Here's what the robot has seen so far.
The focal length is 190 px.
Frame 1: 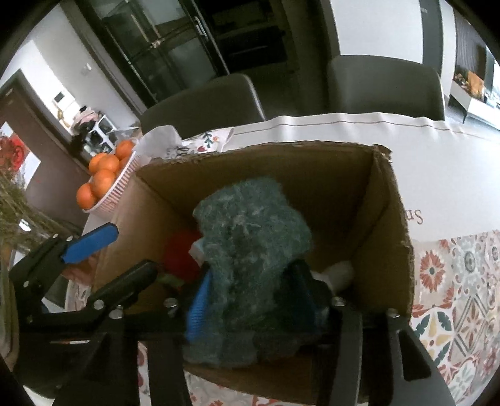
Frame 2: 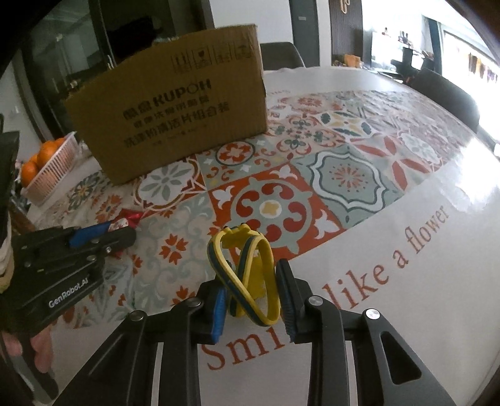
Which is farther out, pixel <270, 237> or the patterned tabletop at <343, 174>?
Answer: the patterned tabletop at <343, 174>
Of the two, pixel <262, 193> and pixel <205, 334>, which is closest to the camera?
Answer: pixel <205, 334>
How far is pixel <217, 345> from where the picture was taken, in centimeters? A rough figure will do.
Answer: 11 cm
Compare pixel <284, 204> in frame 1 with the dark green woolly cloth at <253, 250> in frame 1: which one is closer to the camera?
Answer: the dark green woolly cloth at <253, 250> in frame 1
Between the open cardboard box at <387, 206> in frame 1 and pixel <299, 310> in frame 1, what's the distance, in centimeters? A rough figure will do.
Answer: 8 cm
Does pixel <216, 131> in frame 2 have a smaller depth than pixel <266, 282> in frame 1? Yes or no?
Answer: no
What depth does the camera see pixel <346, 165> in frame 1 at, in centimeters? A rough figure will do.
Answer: 12 cm
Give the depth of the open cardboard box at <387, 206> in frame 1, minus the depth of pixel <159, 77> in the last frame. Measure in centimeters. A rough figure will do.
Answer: -5 cm
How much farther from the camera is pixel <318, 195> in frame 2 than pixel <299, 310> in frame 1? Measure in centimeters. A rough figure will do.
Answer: 8 cm
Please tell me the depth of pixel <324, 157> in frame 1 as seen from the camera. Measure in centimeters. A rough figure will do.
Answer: 12 cm
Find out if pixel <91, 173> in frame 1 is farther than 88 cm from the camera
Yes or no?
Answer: no
